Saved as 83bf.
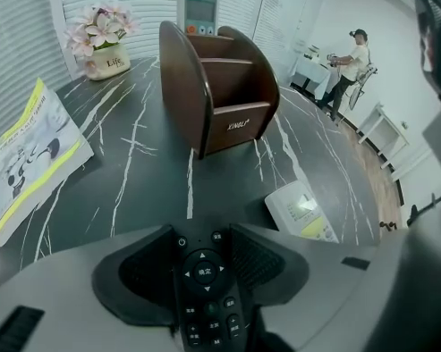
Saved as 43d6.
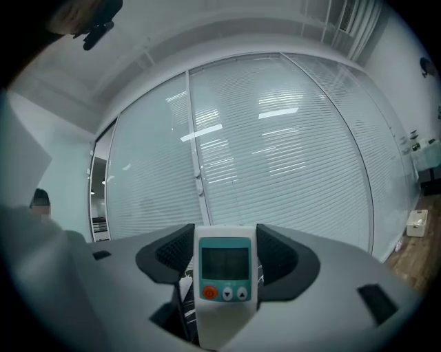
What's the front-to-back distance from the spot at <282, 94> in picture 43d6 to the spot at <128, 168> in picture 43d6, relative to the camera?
The spot at <128, 168> in picture 43d6 is 13.5 centimetres farther back.
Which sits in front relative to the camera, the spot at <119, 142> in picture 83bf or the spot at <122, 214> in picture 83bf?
The spot at <122, 214> in picture 83bf is closest.
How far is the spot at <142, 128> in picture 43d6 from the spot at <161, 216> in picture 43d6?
Around 77.0 centimetres.
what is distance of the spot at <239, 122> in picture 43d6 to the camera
The spot at <239, 122> in picture 43d6 sits about 58.5 centimetres away.
